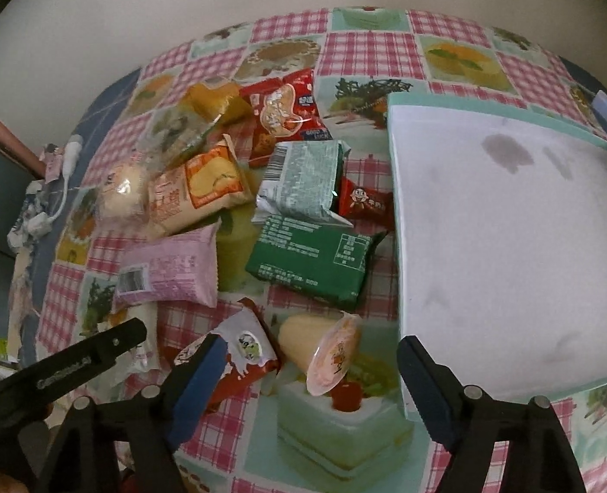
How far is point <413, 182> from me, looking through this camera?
Approx. 7.1 in.
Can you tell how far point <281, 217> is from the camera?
Approx. 6.5 in.
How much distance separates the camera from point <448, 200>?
Approx. 6.6 in.
